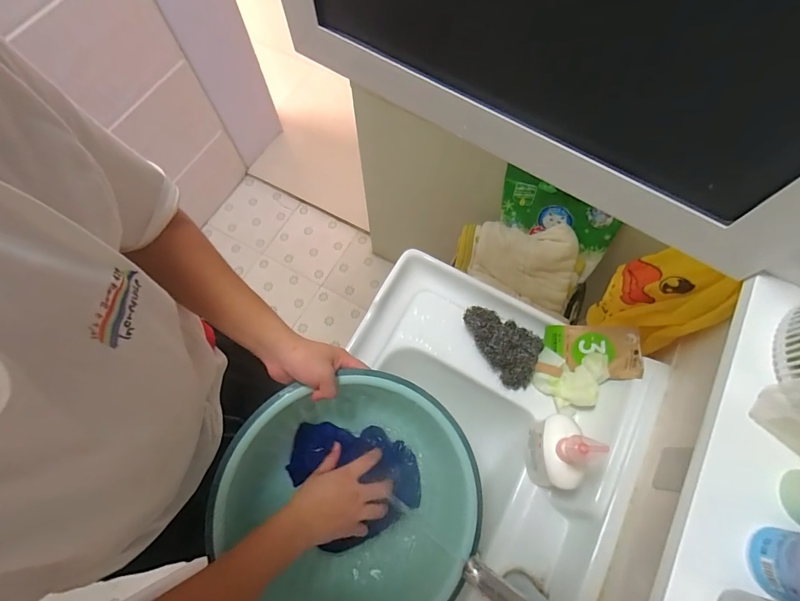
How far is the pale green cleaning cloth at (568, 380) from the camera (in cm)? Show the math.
Opposite edges: (532, 378), (609, 377)
Physical span ≈ 12.6 cm
Span in the image = sqrt((609 - 532)^2 + (378 - 377)^2) = 77 px
Focal length ≈ 390 px
Distance from the camera = focal length * physical span / span in the image = 390 * 12.6 / 77 = 63.8 cm
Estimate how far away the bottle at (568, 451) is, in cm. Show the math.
Opposite edges: (529, 450), (609, 450)
Physical span ≈ 11.2 cm
Span in the image = 609 - 529 = 80 px
Distance from the camera = focal length * physical span / span in the image = 390 * 11.2 / 80 = 54.6 cm
